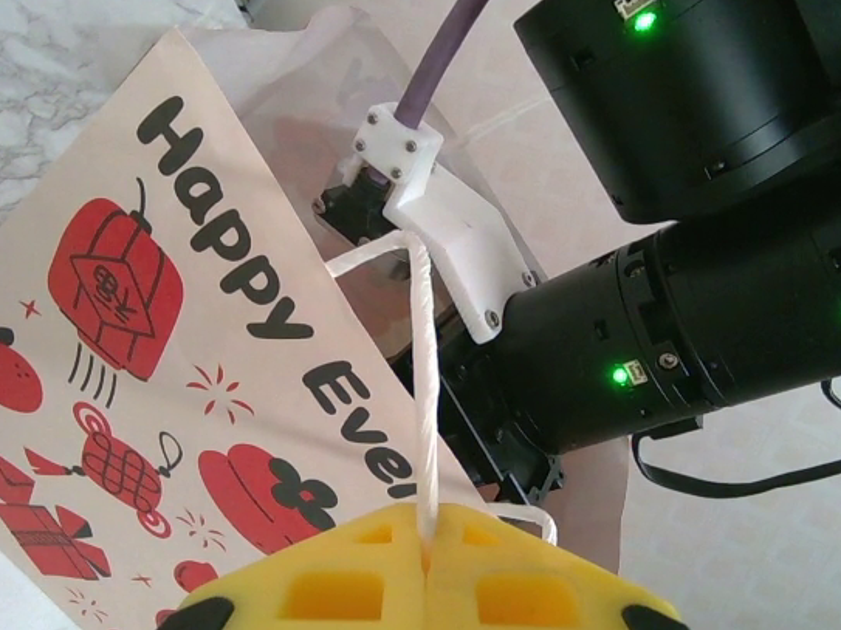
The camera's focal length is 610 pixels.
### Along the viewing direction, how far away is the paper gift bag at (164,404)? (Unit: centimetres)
About 19.8 centimeters.

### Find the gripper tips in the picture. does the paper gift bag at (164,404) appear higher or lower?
Higher.

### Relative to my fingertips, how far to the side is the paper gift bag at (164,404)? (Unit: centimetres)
Left 8.7 centimeters.

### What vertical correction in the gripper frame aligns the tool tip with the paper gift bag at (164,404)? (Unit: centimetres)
Down 4.1 centimeters.

